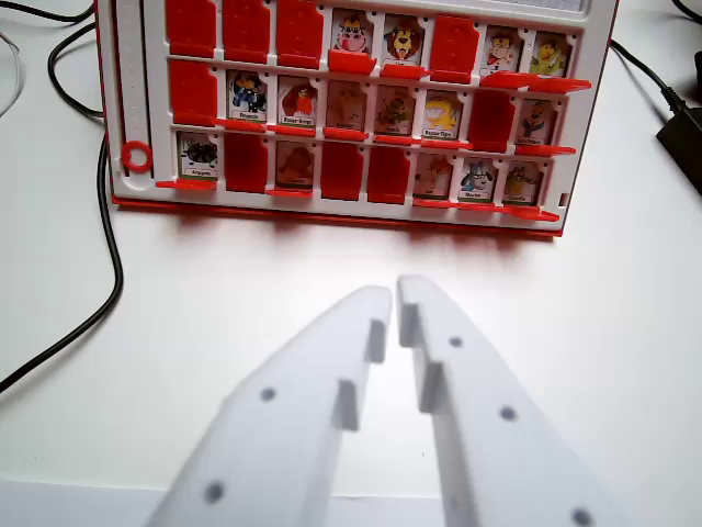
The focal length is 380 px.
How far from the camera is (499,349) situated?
0.763 feet

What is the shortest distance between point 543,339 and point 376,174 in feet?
0.491

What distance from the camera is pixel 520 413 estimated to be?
61mm

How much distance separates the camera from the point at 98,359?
0.211 meters

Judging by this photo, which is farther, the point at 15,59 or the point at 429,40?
the point at 15,59

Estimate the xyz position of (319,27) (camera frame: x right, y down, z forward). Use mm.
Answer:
(-21, -132, 224)

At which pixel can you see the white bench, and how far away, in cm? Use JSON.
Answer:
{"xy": [614, 318], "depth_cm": 25.0}

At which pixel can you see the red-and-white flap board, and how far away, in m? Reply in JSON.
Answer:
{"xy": [349, 110], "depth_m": 0.247}

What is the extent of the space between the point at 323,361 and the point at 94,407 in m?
0.192

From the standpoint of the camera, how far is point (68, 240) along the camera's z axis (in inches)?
9.58

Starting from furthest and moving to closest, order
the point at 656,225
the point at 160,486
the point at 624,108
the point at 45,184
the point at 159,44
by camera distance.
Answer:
the point at 624,108
the point at 656,225
the point at 45,184
the point at 159,44
the point at 160,486

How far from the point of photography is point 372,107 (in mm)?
243

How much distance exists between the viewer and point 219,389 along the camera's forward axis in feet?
0.684

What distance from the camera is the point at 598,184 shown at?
31.1 cm

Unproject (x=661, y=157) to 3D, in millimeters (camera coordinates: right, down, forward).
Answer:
(272, -84, 336)

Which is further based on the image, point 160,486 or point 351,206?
point 351,206

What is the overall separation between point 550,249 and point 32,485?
0.331 m

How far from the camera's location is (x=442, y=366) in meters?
0.071

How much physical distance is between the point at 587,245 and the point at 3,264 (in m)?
0.389
